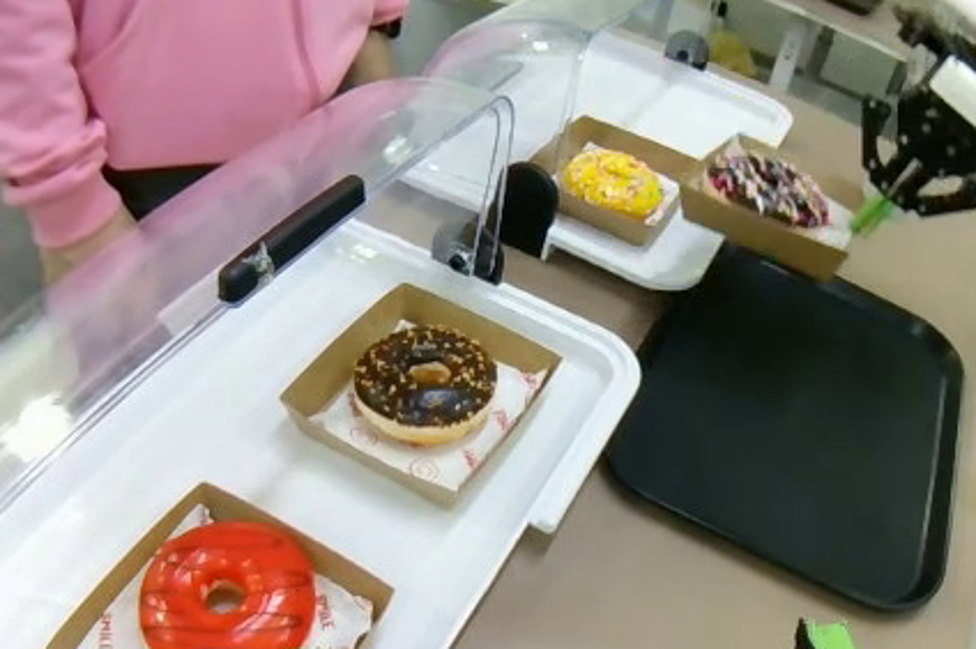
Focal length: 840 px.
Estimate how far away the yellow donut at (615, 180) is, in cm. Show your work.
Real size ≈ 9.1 cm
Edge pixels: (568, 165), (662, 196)
Size in the image = √((662 - 568)² + (196 - 165)²) = 99 px
Depth = focal length × real size / size in the image = 840 × 9.1 / 99 = 77.2 cm
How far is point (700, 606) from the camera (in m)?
0.490
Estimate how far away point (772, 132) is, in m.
0.902
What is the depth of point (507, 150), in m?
0.548
